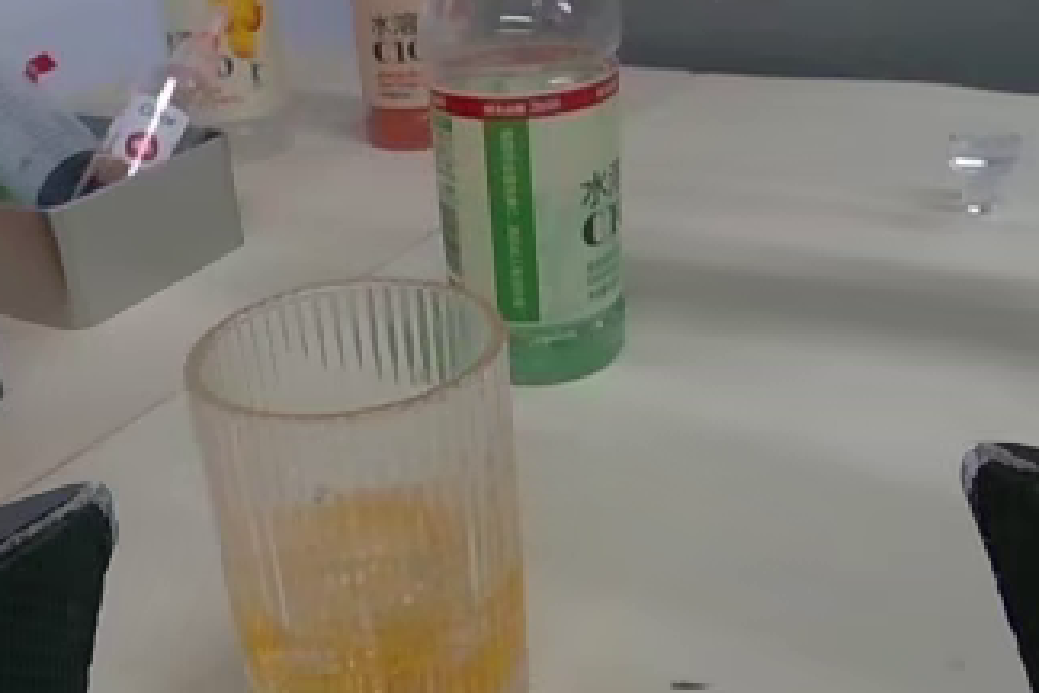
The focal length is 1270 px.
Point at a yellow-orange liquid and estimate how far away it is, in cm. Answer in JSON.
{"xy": [386, 656], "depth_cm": 26.5}
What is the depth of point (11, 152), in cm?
57.0
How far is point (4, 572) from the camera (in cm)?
7.9
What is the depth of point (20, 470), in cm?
42.4
